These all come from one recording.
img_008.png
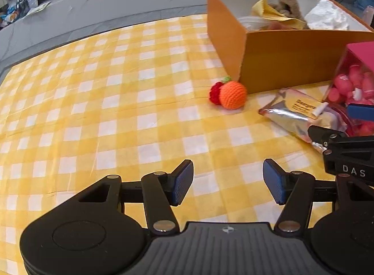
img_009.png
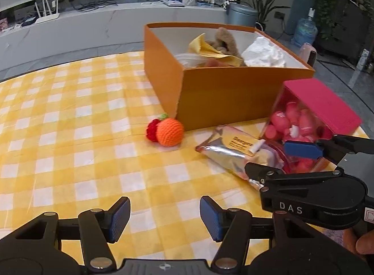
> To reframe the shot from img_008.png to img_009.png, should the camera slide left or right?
right
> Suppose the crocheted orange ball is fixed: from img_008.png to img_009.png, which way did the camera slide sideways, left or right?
right
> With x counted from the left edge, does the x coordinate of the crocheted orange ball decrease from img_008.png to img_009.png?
yes
